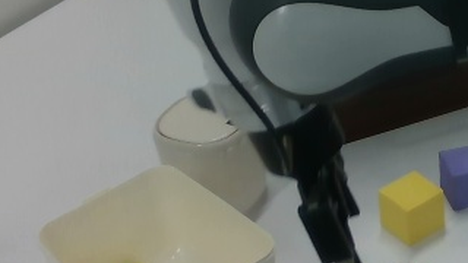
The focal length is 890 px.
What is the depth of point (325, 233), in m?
0.71
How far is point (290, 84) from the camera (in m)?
0.56
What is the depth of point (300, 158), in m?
0.72
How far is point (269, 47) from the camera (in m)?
0.55
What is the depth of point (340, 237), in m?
0.72
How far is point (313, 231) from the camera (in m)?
0.71
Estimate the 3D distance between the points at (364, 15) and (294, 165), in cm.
21.7
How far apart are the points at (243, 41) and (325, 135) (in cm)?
17.8
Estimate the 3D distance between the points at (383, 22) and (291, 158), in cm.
21.1
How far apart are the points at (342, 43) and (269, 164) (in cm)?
21.6
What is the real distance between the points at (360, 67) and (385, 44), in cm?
2.2
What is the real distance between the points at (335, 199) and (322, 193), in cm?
2.5
